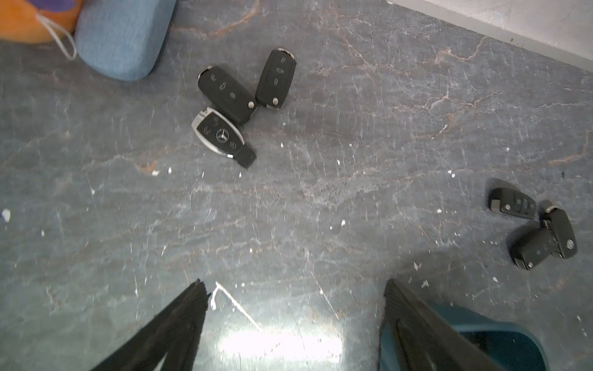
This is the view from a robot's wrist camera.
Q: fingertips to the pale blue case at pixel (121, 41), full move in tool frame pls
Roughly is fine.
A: Left 16 centimetres; up 11 centimetres; forward 16 centimetres
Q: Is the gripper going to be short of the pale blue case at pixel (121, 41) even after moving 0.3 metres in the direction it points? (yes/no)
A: No
